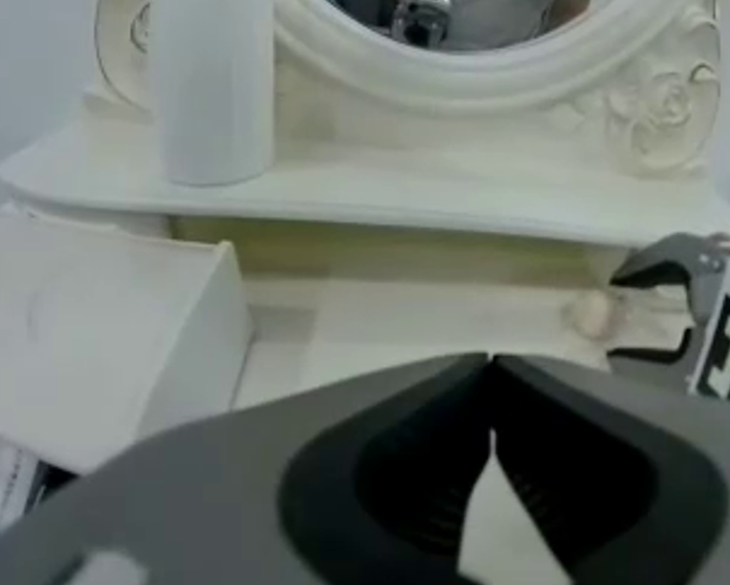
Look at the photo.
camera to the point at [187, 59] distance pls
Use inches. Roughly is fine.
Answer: 8
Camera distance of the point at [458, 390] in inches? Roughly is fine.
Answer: 4
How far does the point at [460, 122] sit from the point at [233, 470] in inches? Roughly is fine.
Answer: 13
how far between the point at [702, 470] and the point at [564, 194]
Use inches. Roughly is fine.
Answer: 12
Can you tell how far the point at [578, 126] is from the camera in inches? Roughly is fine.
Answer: 11
